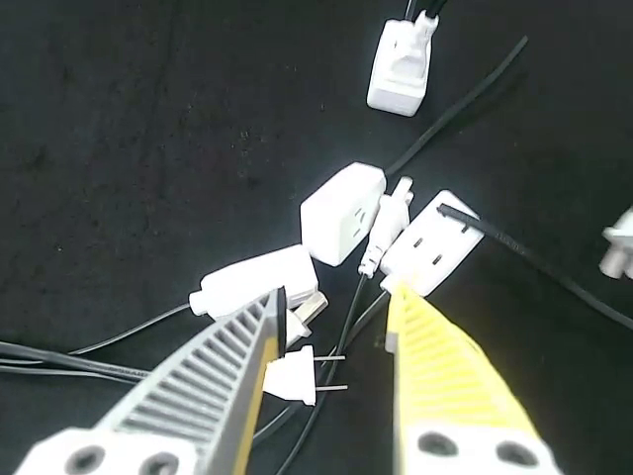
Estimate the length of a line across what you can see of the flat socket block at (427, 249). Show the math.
True size ~ 2.9 cm
Edges: (405, 229), (451, 271)
Size in the image = sqrt((451 - 405)**2 + (271 - 229)**2) = 62 px
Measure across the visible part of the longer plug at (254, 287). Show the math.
True size ~ 5.6 cm
Edges: (191, 306), (313, 270)
Size in the image = sqrt((313 - 191)**2 + (306 - 270)**2) = 127 px
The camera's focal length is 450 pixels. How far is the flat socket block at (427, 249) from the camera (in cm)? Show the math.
Depth = focal length * true size / size in the image = 450 * 2.9 / 62 = 21.0 cm
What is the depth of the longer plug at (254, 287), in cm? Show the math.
Depth = focal length * true size / size in the image = 450 * 5.6 / 127 = 19.8 cm
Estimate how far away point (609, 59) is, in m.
0.292
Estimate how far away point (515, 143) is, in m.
0.263
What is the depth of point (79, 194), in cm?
22.9
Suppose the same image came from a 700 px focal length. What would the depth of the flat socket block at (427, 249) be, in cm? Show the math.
Depth = focal length * true size / size in the image = 700 * 2.9 / 62 = 32.7 cm
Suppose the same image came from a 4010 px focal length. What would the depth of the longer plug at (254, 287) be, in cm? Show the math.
Depth = focal length * true size / size in the image = 4010 * 5.6 / 127 = 176.8 cm
